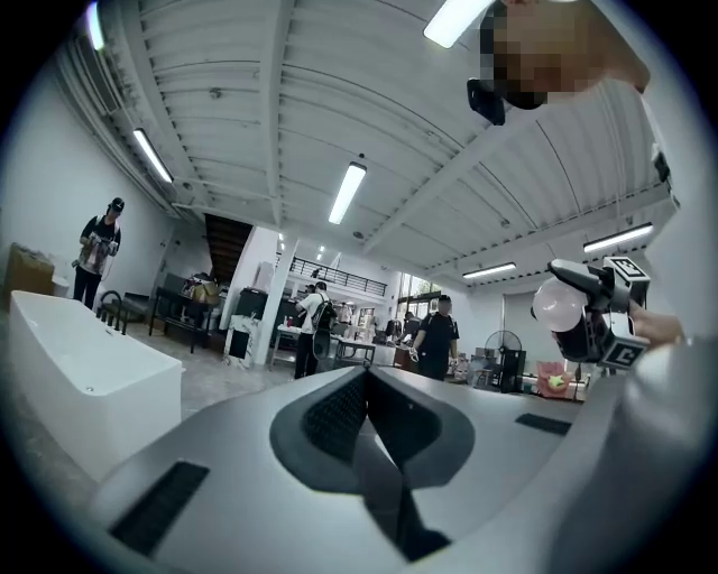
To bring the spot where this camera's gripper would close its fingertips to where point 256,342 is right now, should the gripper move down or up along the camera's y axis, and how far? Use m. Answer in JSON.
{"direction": "down", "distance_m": 0.906}

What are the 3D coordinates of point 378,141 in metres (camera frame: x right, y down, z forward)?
(0.168, -1.463, 1.416)

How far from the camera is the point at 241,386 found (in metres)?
1.656

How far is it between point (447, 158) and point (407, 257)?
102.09 inches

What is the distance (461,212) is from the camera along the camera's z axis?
2.113m

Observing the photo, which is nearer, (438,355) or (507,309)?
(438,355)

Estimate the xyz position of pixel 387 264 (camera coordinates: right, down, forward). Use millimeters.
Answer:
(595, -495, 3896)

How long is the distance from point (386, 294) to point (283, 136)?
5.157m

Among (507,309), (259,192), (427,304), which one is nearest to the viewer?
(259,192)

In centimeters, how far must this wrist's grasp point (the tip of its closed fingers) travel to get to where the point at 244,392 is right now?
231.2

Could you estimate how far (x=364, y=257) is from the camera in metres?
3.719

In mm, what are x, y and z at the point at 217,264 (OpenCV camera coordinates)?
(-3956, -579, 3781)

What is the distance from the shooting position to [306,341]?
2.392 meters

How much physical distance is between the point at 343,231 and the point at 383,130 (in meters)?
2.175

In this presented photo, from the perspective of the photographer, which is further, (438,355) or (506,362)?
(506,362)

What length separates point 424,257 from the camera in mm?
3725

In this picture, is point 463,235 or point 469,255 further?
point 469,255

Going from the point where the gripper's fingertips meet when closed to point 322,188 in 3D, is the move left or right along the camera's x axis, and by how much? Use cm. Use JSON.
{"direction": "left", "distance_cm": 58.4}

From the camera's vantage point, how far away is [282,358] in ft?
8.383

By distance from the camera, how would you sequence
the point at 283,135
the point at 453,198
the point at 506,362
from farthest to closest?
the point at 506,362 > the point at 453,198 > the point at 283,135

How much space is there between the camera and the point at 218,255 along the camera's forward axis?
3663 mm

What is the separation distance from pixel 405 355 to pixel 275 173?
13.146ft

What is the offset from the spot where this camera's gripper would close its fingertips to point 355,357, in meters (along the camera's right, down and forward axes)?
(-0.159, 1.503, 3.376)

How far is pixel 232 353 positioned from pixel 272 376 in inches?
28.18

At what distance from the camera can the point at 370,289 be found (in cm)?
574.9

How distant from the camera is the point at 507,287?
3791mm

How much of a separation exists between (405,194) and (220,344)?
4.083m
